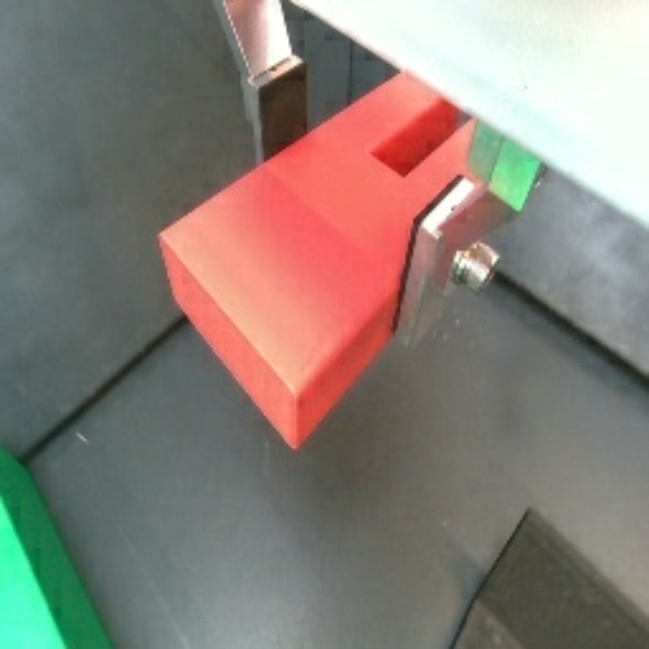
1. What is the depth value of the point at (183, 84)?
257mm
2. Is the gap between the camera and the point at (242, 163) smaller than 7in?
No
